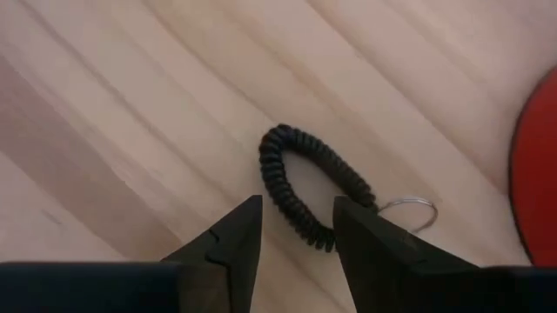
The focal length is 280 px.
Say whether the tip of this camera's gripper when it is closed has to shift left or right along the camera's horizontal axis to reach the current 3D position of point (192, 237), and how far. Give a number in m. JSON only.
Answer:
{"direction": "left", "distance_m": 0.045}

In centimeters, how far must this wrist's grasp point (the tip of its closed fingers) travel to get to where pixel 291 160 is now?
2.3

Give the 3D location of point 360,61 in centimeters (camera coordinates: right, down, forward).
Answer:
(3.9, -4.5, 13.0)

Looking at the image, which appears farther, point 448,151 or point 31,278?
point 448,151

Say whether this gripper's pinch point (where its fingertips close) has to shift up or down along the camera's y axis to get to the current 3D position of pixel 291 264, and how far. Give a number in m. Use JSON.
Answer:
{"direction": "down", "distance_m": 0.026}

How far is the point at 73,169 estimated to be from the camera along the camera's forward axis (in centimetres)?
11.8

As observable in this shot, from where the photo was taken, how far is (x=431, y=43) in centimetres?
13.3

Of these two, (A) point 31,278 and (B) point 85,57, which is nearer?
(A) point 31,278

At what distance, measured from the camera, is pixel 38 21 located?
0.124 m

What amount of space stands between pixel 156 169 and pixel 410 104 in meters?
0.117

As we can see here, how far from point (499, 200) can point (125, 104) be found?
172mm

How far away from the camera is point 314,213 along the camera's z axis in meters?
0.122

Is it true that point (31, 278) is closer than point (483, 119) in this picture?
Yes

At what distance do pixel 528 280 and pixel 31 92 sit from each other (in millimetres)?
167

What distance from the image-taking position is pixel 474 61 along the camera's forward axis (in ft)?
0.437

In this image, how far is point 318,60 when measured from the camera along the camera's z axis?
129 millimetres

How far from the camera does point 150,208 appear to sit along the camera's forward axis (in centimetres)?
11.8

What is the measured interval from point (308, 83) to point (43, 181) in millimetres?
121

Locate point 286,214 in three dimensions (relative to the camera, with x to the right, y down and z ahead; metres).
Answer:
(0.004, 0.023, 0.116)

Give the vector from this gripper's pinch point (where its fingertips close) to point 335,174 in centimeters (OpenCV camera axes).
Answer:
(1.5, -1.2, 1.1)

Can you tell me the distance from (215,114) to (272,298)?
82 millimetres

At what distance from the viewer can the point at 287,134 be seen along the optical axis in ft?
0.389

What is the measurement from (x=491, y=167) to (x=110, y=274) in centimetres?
15.1

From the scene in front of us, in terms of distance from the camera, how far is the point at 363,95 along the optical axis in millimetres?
128

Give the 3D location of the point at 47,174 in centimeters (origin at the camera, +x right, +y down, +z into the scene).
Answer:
(-9.6, 0.7, 11.7)
